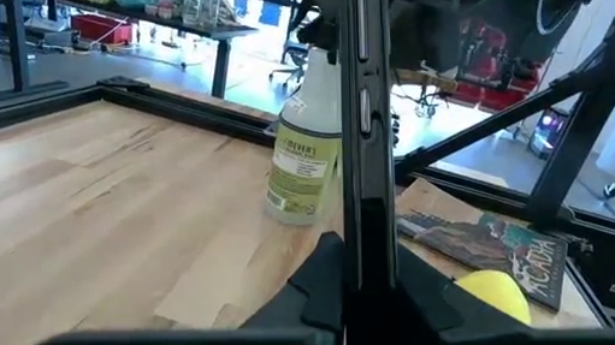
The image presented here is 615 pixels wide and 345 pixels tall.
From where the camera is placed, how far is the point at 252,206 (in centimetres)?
46.4

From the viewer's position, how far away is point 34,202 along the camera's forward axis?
38.6 cm

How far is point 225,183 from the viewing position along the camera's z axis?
50.0 cm

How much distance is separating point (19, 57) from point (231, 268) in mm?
3424

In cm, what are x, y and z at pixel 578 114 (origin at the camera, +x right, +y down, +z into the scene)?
(37.3, -8.0, 51.8)

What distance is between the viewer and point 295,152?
1.308 feet

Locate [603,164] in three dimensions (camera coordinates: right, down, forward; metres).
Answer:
(2.872, -0.083, 3.617)

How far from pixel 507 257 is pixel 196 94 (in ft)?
2.005

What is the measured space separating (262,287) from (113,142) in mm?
331

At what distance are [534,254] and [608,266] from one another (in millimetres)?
206

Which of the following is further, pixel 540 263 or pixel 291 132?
pixel 540 263

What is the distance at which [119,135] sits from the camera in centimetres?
56.4

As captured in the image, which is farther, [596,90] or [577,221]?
[577,221]

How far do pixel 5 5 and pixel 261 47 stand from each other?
216.2cm

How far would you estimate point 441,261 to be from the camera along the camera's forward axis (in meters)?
0.434

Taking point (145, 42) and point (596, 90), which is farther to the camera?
point (145, 42)

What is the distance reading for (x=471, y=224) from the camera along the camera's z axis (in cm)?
51.5

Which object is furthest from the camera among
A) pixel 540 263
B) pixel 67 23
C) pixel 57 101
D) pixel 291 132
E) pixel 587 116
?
pixel 67 23

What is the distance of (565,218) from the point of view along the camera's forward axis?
562 millimetres

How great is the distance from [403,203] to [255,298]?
273 millimetres

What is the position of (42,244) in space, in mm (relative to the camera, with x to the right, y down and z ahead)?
(-224, 62, 336)

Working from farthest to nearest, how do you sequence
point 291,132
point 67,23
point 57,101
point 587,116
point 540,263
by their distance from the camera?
point 67,23
point 57,101
point 587,116
point 540,263
point 291,132

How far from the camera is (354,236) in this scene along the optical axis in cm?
7.9
